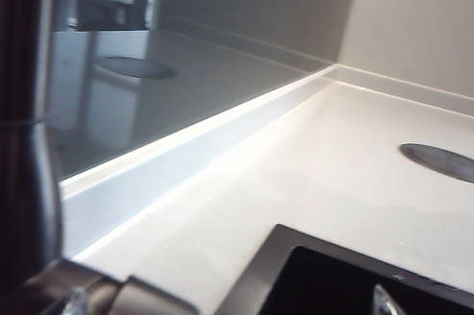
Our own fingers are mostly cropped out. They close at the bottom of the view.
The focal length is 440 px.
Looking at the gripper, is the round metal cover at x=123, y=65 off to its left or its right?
left
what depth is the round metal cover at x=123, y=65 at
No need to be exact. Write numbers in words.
three hundred thirty-six millimetres
